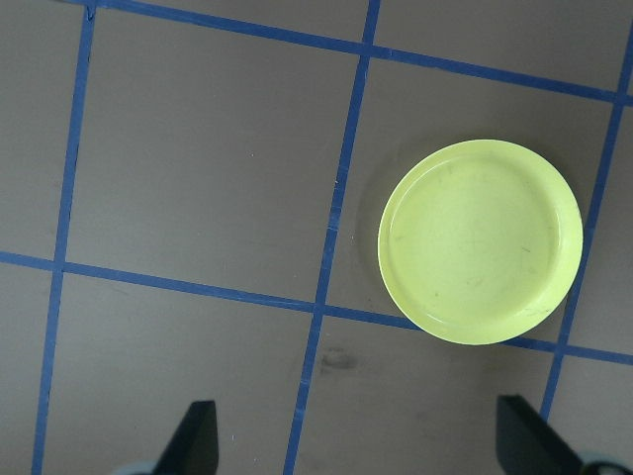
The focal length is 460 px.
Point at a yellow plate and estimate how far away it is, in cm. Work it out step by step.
Position in the image: (480, 240)
Edges: (378, 242), (582, 242)
Apparent size = 582 - 378 = 204 px
Physical size: about 18.3 cm
Depth = focal length * physical size / apparent size = 460 * 18.3 / 204 = 41.3 cm
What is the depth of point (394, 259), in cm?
41.5
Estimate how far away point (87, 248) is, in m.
0.42
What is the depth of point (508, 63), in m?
0.40
